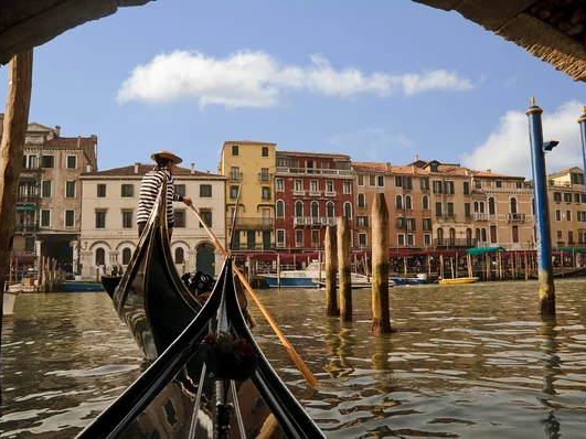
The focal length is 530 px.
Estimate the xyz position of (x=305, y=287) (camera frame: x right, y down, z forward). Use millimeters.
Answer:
(475, 2651, 20683)

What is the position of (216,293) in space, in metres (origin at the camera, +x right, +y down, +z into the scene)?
(-0.40, 0.39, 2.78)

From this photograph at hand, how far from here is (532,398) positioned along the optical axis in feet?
9.66

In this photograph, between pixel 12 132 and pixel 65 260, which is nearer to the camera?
pixel 12 132

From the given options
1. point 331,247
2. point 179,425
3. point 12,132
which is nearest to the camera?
point 179,425

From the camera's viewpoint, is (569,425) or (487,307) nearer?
(569,425)

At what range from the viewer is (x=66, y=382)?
12.3 feet

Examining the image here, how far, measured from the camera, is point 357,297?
1435cm

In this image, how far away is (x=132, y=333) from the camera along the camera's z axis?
13.7ft

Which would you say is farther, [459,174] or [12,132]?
[459,174]

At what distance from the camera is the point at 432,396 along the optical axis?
3089 millimetres

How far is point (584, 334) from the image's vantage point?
5.31m

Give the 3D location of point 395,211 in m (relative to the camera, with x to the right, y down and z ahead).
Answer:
(5.75, -0.46, 29.58)

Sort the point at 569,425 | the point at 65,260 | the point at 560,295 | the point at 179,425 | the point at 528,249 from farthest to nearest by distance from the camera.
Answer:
the point at 528,249, the point at 65,260, the point at 560,295, the point at 569,425, the point at 179,425

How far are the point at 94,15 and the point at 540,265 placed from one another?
6.57 metres

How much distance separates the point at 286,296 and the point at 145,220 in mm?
11248

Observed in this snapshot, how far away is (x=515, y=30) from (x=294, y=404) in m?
2.14

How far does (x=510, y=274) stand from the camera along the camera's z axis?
26.5 metres

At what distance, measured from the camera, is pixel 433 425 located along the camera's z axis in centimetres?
256

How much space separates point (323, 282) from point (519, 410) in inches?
665

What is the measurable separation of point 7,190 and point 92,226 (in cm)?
2356

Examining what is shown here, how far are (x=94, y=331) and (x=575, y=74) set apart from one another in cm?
626

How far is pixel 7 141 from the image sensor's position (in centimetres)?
323
